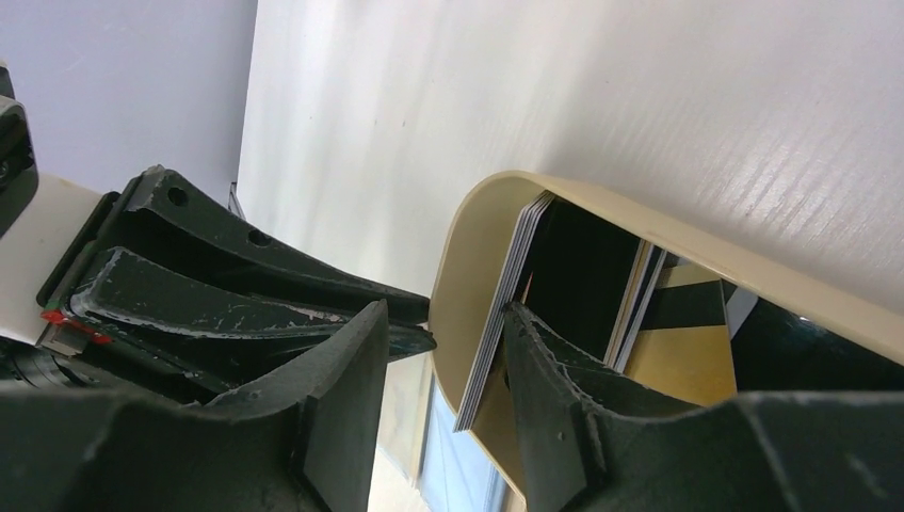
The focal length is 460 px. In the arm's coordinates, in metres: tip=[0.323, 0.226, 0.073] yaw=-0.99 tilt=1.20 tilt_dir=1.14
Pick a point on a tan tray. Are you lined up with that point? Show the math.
Tan tray: pixel (868, 324)
Spot straight below the gripper: (577, 300)
Gap right in the picture ≈ 0.097 m
Gap up in the picture ≈ 0.002 m
Picture right, in the arm's axes = (cos(yaw), sin(yaw)) = (cos(-0.99), sin(-0.99)) = (0.549, -0.836)
Picture up, in the arm's axes = (-sin(yaw), cos(yaw)) = (0.836, 0.549)
Move = gap right * picture right + gap up * picture up = 0.097 * (0.549, -0.836) + 0.002 * (0.836, 0.549) = (0.055, -0.080) m
Goal = tip + move = (0.323, 0.226) + (0.055, -0.080) = (0.378, 0.146) m
Length of the move = sqrt(0.055^2 + (-0.080)^2) = 0.097 m
Lined up (within 0.02 m)? 0.097 >= 0.02, so no
